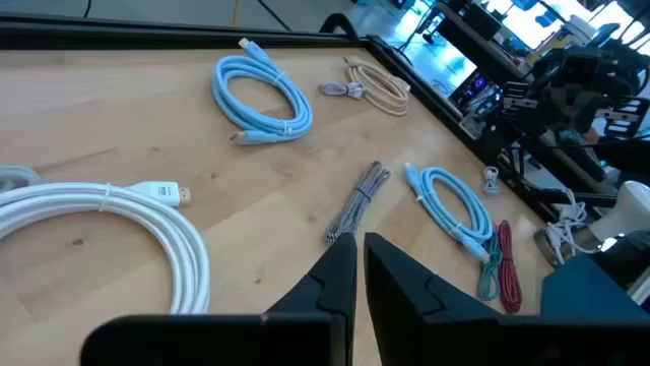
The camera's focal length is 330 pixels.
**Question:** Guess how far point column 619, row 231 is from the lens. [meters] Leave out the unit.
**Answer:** 0.532

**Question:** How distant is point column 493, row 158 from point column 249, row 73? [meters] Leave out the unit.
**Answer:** 0.564

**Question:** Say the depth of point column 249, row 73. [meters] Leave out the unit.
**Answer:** 0.415

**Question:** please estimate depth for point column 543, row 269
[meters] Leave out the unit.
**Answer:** 0.546

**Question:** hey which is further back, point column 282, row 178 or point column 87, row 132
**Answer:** point column 282, row 178

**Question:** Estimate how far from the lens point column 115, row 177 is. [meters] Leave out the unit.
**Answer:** 0.240

